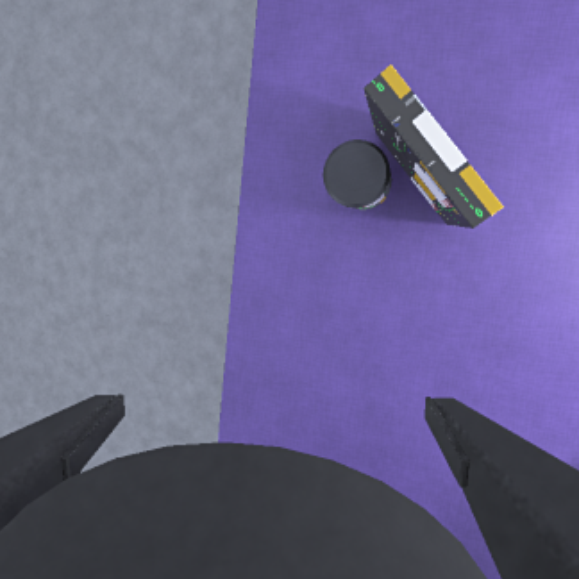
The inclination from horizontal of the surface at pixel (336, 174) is 1°.
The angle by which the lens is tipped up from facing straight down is 19°.
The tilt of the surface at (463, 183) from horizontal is 0°.
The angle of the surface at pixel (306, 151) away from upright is 90°.
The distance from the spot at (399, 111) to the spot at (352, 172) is 10 cm.
